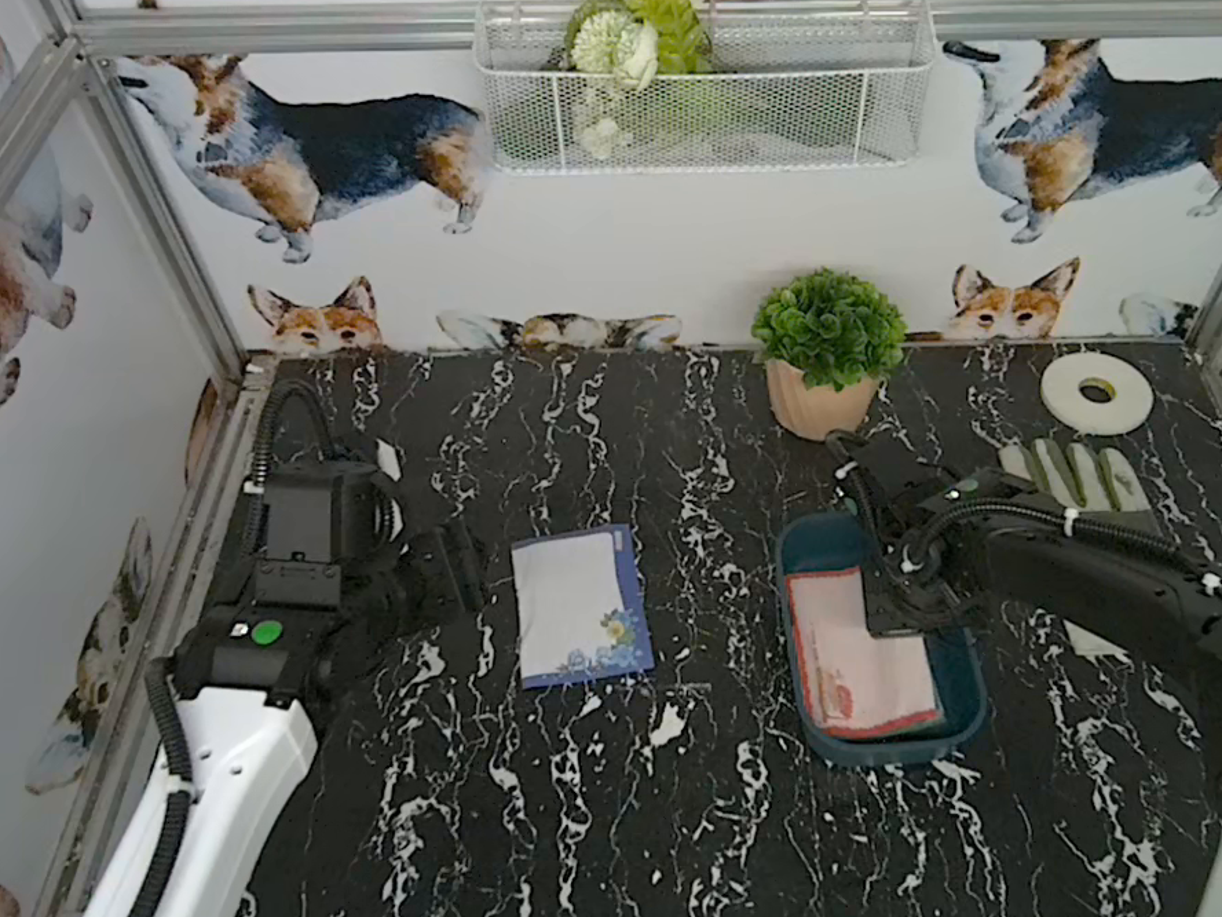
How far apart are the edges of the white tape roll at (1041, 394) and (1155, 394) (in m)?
0.128
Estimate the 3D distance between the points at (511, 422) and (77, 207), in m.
0.471
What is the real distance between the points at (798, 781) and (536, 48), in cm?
69.9
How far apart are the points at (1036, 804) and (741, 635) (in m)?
0.299
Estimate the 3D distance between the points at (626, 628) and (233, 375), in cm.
60.9
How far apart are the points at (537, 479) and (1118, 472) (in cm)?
62.6
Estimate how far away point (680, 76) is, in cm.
85.5
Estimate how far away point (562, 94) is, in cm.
86.6
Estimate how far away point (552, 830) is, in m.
0.878
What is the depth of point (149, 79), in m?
0.992
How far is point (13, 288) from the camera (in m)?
0.857
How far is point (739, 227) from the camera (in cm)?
114.2
